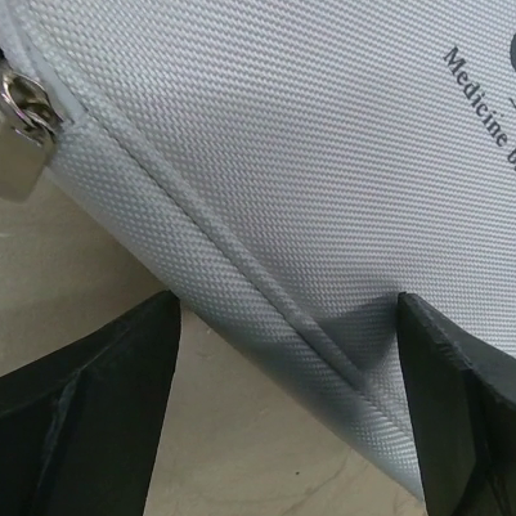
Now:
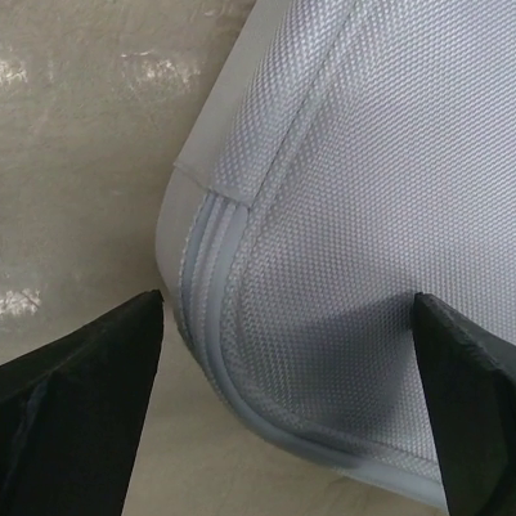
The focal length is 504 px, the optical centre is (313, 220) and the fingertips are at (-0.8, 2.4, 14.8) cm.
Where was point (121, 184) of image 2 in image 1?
[6, 225]
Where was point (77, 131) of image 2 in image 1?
out of view
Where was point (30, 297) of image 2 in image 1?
out of view
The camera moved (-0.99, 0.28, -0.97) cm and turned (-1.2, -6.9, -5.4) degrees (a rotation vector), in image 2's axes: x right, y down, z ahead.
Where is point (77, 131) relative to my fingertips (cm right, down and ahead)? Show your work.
Same point in image 1: out of view, so can't triangulate
Depth ≈ 17.9 cm
Right of the camera = (x − centre x) × depth / focal length = (77 − 313) × 17.9 / 504 = -8.4 cm
Down from the camera = (y − centre y) × depth / focal length = (131 − 220) × 17.9 / 504 = -3.2 cm
From the fingertips = (right, down, depth) − fingertips = (-8.4, -3.2, 17.9) − (-0.8, 2.4, 14.8) = (-7.6, -5.6, 3.1) cm
Between the fingers? no
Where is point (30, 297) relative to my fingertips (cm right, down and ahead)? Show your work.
Same point in image 1: out of view, so can't triangulate
Depth ≈ 18.3 cm
Right of the camera ≈ -10.4 cm
Down from the camera ≈ 2.9 cm
From the fingertips = (right, down, depth) − fingertips = (-10.4, 2.9, 18.3) − (-0.8, 2.4, 14.8) = (-9.6, 0.5, 3.5) cm
Between the fingers? no
